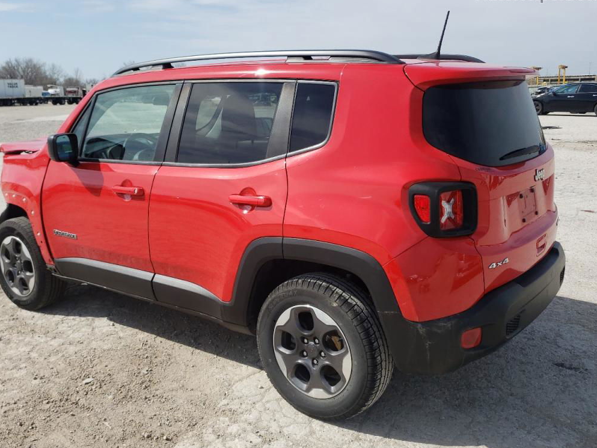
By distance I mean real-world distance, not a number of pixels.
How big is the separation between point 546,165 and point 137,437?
2.66 metres

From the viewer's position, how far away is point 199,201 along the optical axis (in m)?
3.36

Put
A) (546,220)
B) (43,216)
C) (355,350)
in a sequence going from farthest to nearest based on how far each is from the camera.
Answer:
(43,216) → (546,220) → (355,350)

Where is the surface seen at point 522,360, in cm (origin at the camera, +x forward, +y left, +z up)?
(374, -138, -84)

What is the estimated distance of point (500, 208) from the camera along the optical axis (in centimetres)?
287

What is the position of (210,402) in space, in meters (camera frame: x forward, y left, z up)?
(3.34, 0.49, -0.99)

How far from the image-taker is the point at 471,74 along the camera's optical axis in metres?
2.86

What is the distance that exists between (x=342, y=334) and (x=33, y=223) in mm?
2693

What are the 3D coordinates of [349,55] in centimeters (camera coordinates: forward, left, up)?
(304, -25, 84)

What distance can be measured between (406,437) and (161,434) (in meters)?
1.23

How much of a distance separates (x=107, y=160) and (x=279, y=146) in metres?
1.43

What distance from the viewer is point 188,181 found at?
343cm

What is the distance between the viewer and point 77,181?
405 centimetres

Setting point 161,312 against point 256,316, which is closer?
point 256,316

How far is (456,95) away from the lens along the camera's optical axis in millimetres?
2832

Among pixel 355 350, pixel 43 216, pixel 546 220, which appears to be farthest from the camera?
pixel 43 216

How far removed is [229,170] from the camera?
3291 mm

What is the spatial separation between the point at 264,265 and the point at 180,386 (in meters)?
0.95

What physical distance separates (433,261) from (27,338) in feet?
9.82

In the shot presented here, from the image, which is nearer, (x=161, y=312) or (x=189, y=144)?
(x=189, y=144)

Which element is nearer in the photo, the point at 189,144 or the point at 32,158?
the point at 189,144

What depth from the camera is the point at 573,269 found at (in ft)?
17.8

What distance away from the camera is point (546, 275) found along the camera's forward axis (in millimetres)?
3252
